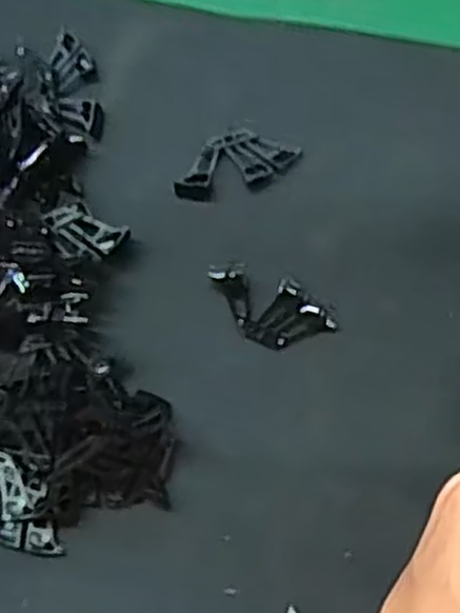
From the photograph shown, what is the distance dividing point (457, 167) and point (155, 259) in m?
0.129

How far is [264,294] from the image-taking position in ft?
1.114

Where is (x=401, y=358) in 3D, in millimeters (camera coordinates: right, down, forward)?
(68, 20, 330)

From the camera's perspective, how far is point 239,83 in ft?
1.190

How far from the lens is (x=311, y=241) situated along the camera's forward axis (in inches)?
13.54

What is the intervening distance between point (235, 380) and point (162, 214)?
0.075m

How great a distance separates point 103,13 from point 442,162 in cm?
16.5

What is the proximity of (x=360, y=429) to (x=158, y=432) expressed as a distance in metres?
0.078

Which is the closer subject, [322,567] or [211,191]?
[322,567]

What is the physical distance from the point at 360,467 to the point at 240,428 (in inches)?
1.92

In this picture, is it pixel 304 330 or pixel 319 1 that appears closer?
pixel 304 330

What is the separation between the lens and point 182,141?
0.356 metres

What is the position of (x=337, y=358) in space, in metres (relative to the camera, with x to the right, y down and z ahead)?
(0.043, 0.020, 0.331)

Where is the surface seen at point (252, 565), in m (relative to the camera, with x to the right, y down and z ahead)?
(0.009, 0.097, 0.318)

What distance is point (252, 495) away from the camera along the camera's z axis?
323 millimetres

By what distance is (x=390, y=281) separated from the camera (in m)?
0.336

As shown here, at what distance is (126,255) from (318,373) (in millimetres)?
90

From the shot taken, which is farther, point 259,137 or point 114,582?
point 259,137

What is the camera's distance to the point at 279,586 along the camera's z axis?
0.316m

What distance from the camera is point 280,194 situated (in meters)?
0.351

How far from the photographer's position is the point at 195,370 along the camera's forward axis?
33.5 cm
